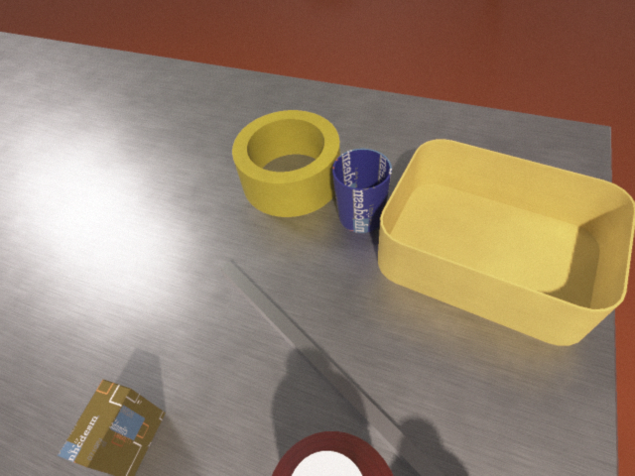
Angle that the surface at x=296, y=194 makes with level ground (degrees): 90°
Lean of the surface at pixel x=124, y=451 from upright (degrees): 0°
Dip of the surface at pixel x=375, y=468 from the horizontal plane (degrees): 56°
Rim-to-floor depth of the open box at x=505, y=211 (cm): 6 centimeters
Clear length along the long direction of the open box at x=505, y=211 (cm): 17 centimeters
